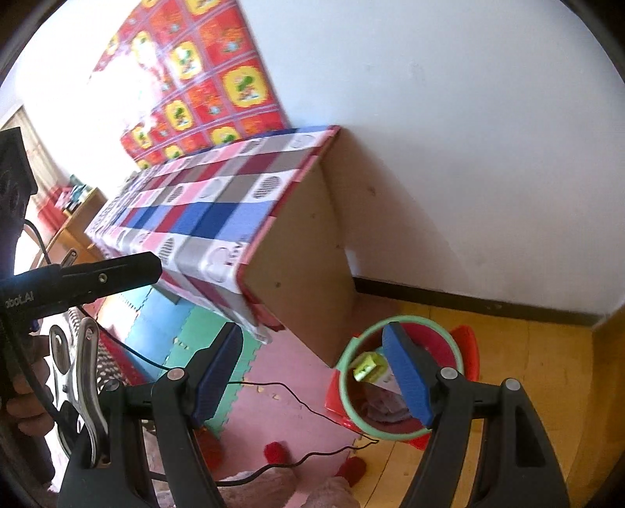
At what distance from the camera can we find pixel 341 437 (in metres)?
0.75

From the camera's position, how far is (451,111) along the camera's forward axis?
330mm

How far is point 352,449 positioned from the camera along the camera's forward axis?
2.337 feet

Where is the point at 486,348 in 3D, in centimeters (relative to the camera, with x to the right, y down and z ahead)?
(70.1, 34.8, 74.7)

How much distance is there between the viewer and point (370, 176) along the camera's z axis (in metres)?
0.55

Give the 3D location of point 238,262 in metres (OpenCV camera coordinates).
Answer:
(-0.100, -0.001, 0.312)

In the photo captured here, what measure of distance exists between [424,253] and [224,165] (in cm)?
61.0

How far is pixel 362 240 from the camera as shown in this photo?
76.4 cm

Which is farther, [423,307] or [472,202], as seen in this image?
[423,307]

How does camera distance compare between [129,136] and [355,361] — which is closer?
[355,361]

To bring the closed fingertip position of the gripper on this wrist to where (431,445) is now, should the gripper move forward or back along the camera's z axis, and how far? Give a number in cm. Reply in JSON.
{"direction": "back", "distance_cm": 8.5}

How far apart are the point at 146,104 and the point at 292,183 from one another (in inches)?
27.66

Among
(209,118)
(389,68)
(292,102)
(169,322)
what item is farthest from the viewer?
(169,322)

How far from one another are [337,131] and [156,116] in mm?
644

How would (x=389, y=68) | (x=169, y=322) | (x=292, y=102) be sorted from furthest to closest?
(x=169, y=322), (x=292, y=102), (x=389, y=68)

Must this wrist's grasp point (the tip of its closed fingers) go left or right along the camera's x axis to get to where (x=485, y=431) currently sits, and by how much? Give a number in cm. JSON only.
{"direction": "right", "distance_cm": 6.0}

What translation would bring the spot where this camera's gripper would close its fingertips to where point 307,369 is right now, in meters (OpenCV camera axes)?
(-0.027, 0.413, 0.824)

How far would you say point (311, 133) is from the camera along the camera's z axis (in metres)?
0.47

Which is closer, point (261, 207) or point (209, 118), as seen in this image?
point (261, 207)

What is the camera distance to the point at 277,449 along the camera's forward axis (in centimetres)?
77.4

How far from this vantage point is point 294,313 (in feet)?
1.83

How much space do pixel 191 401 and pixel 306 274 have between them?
0.52 m

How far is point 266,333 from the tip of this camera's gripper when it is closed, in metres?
0.29

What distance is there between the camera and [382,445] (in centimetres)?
68.8

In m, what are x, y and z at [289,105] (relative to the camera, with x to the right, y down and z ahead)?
(-0.054, -0.358, 0.465)

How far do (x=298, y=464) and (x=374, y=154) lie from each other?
1.10 m

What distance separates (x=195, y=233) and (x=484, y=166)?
22.77 inches
